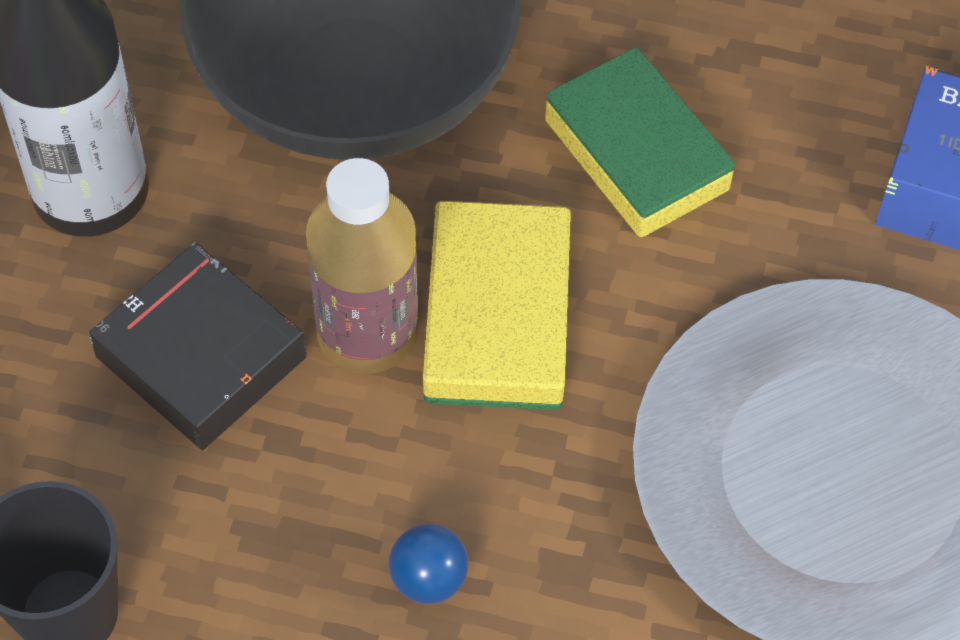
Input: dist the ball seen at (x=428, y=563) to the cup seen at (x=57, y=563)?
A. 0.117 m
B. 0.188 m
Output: B.
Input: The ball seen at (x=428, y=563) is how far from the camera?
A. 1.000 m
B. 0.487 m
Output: A.
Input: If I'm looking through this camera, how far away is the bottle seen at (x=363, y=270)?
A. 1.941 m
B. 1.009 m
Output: B.
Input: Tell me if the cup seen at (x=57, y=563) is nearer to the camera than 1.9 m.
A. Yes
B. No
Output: A.
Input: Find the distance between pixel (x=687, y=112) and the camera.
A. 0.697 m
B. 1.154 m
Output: B.
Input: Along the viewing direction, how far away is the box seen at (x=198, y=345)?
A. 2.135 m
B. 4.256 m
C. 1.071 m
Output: C.
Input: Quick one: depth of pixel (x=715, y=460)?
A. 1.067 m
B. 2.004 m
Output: A.
